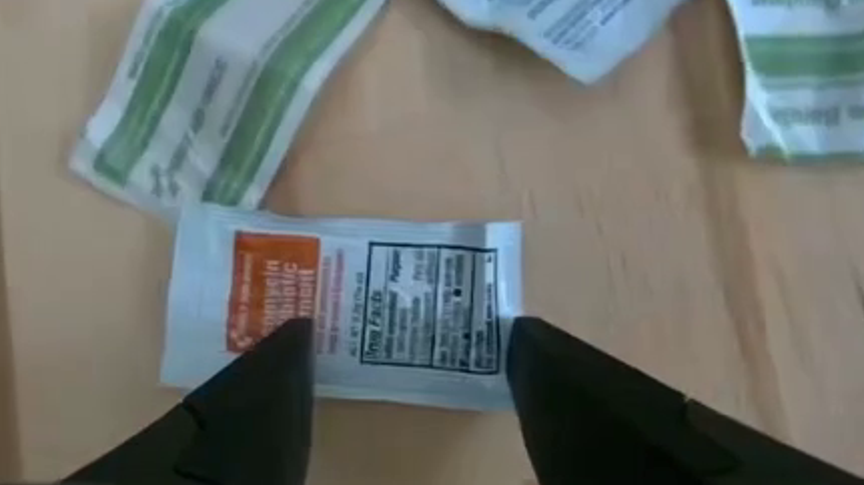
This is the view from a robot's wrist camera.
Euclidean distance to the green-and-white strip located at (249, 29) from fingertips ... 62 millimetres
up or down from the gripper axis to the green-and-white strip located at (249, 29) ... up
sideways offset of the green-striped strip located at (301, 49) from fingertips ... left by 21 millimetres
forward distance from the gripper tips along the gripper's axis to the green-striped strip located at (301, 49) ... 22 millimetres
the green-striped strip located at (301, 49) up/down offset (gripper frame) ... up by 45 millimetres
